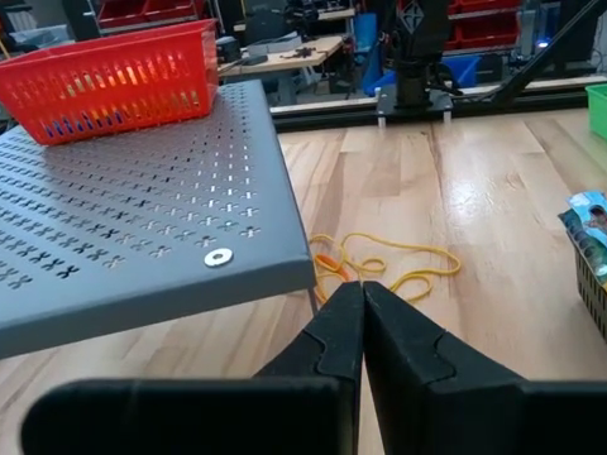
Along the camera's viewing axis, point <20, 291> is 13.8 cm out.
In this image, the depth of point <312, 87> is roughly 255.8 cm.
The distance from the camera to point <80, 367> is 33.2 cm.
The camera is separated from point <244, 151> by 22.6 cm.
